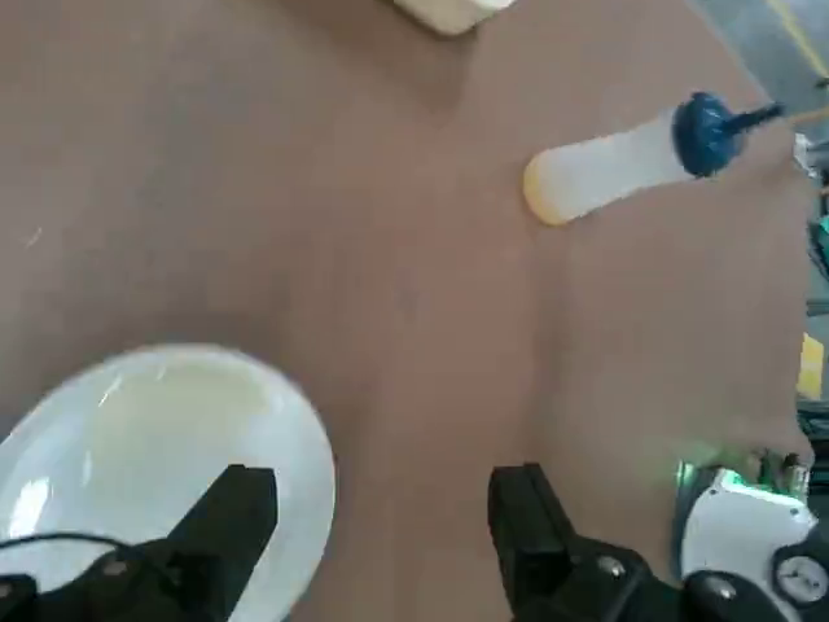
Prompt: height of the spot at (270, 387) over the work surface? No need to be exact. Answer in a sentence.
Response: It's 0.02 meters up.

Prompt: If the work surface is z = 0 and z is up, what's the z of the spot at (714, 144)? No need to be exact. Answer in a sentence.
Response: Its height is 0.16 meters.

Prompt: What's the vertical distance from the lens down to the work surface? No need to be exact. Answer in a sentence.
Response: It's 0.33 meters up.

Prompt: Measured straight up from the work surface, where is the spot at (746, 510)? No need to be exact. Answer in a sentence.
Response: Its height is 0.06 meters.

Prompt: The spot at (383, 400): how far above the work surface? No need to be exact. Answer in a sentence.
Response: It's 0.00 meters up.

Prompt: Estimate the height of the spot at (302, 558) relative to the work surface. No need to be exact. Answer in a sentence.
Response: It's 0.02 meters up.

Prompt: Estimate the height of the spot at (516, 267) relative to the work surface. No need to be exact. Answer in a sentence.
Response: Its height is 0.00 meters.

